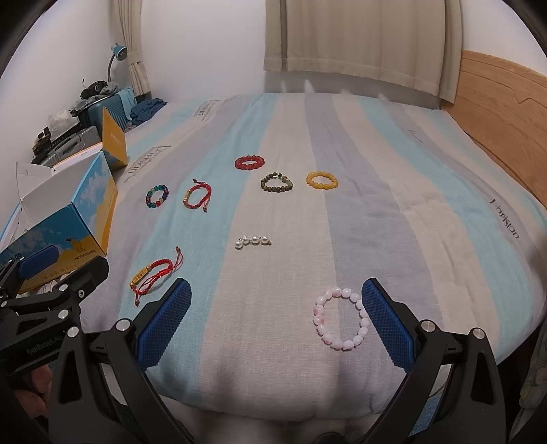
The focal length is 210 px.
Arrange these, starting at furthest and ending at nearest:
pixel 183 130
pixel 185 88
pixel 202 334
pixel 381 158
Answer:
pixel 185 88, pixel 183 130, pixel 381 158, pixel 202 334

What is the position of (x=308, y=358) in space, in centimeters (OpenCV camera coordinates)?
(2.9, 13.8, 18.1)

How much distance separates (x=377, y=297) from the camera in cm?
9.2

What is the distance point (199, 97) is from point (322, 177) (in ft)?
3.85

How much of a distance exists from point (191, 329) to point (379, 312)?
20.1cm

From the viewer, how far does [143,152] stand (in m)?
0.62

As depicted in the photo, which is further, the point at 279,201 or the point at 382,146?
the point at 382,146

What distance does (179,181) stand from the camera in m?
0.43

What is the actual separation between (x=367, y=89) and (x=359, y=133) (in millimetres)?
688

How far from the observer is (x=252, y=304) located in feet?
0.74

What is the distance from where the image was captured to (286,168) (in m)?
0.46

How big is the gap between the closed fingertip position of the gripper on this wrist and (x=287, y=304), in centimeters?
11.4

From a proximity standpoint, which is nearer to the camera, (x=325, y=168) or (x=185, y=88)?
(x=325, y=168)

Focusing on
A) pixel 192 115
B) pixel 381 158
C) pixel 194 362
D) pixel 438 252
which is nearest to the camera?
pixel 194 362

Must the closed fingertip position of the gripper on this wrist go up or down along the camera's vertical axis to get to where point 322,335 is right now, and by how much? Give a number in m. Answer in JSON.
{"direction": "down", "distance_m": 0.084}

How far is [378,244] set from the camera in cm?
28.7

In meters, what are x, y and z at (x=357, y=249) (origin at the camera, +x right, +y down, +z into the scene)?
(0.111, 0.038, 0.282)

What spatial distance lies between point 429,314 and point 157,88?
169.1cm

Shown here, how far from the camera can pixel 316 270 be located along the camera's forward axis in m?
0.26

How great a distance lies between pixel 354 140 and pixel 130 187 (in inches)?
26.09

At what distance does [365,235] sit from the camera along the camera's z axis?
0.987ft

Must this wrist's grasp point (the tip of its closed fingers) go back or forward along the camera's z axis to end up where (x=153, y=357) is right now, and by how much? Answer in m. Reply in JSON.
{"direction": "back", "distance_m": 0.070}

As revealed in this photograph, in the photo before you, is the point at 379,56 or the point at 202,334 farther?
the point at 379,56

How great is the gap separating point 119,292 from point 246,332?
7.61 inches

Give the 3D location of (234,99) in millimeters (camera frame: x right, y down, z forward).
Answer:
(-249, -682, 1009)

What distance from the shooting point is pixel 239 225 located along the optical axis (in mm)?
320

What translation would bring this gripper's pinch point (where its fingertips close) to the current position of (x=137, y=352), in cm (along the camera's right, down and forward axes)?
(-5.2, 1.0, -7.8)
